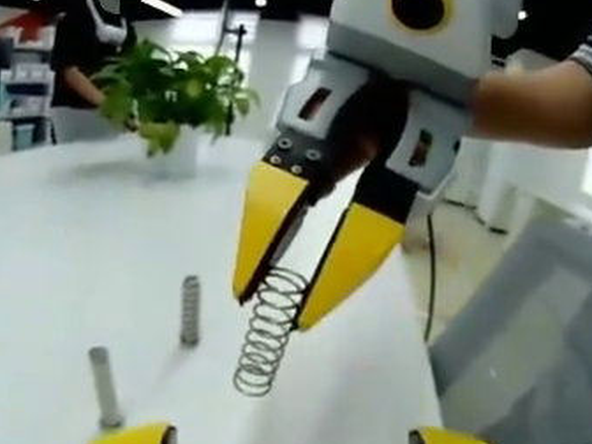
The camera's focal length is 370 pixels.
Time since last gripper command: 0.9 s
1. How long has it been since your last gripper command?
0.9 s
2. Looking at this photo, what's the depth of the potted plant at x=173, y=92? A rough figure will do. Say it as you would aloud.
seven hundred eighty-six millimetres
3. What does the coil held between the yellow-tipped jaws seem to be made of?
Metal wire
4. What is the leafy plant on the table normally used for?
Decoration
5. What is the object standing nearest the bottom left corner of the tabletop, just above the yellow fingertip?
It is a thin, upright grey pin or post with no coil around it.
